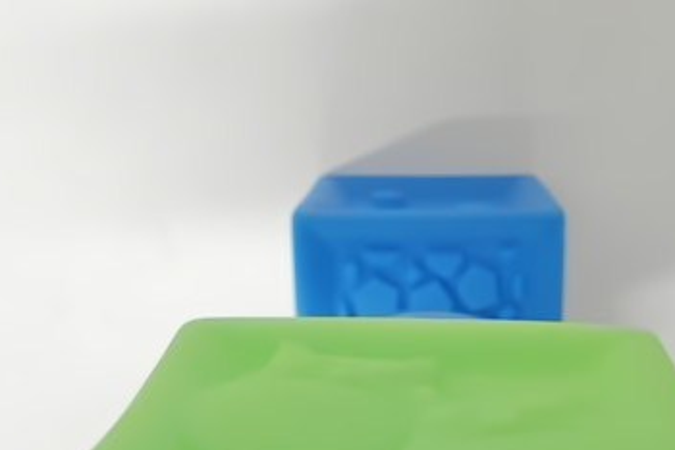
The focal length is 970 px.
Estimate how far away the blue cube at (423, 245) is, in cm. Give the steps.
Physical span ≈ 5.4 cm
Edge pixels: (293, 244), (563, 248)
Apparent span = √((563 − 293)² + (248 − 244)²) = 270 px
Depth = focal length × physical span ÷ apparent span = 970 × 5.4 ÷ 270 = 19.4 cm
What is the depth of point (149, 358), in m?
0.254
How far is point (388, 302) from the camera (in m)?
0.199
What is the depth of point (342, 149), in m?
0.238
